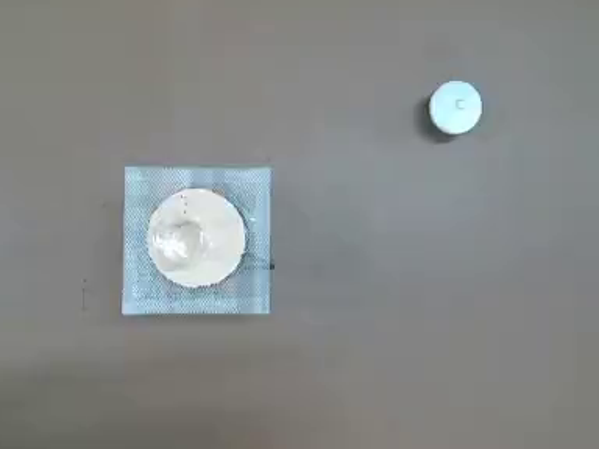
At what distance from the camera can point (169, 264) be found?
1.657ft

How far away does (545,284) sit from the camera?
0.642 meters

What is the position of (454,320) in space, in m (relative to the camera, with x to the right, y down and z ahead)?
(0.164, 0.102, 0.638)

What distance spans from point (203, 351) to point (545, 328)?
1.192 feet

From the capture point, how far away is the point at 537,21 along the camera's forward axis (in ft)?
2.158

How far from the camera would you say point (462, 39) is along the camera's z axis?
0.655 m

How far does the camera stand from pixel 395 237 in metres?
0.643

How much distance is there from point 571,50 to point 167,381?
1.799ft

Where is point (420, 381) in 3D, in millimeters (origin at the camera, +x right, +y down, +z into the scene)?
(128, 167, 634)

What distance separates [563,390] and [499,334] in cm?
9.2

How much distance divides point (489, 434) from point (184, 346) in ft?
1.109

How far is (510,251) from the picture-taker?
0.644m

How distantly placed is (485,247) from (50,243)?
1.514ft

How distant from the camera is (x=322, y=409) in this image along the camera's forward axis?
0.631m

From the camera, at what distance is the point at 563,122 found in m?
0.652

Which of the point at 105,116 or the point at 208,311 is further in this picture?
the point at 105,116

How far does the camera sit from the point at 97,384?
0.627m

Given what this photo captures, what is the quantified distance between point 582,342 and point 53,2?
665mm

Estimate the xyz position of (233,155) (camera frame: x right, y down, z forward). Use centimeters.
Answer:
(-7.0, -7.2, 64.4)
